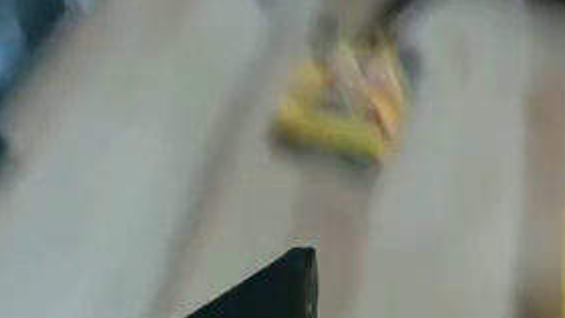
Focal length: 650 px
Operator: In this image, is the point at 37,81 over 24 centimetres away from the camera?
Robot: Yes.
